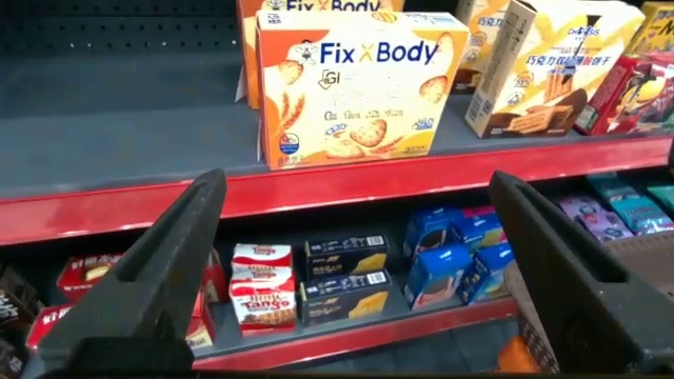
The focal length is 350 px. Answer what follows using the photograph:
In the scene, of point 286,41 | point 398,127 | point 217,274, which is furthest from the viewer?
point 217,274

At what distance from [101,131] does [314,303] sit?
0.418 metres

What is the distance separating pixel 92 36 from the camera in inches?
18.45

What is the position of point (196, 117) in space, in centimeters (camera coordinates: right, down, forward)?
(-15.9, -8.1, 39.1)

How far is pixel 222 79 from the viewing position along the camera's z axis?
46.0cm

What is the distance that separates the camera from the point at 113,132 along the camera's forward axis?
36.2cm

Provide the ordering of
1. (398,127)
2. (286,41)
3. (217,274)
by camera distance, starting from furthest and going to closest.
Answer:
(217,274)
(398,127)
(286,41)

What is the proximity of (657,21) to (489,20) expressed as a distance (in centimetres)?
20.5

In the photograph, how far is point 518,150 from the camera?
15.80 inches

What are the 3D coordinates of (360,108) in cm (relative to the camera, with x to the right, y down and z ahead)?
(2.3, -7.2, 31.1)

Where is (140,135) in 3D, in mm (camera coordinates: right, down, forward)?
(-206, -57, 362)

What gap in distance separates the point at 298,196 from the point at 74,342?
11.65 inches

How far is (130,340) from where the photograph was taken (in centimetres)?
6.2

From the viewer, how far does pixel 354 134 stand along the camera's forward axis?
1.079 feet

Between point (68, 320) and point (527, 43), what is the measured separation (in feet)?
1.275

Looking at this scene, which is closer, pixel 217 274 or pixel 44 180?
pixel 44 180

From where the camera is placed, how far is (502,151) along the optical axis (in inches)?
15.69

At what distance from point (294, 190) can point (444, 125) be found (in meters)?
0.202

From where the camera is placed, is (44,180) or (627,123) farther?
(627,123)

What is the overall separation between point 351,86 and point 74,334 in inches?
10.44

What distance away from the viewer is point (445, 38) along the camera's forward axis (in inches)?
11.20

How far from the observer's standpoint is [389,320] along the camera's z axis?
683mm

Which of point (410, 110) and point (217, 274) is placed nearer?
point (410, 110)
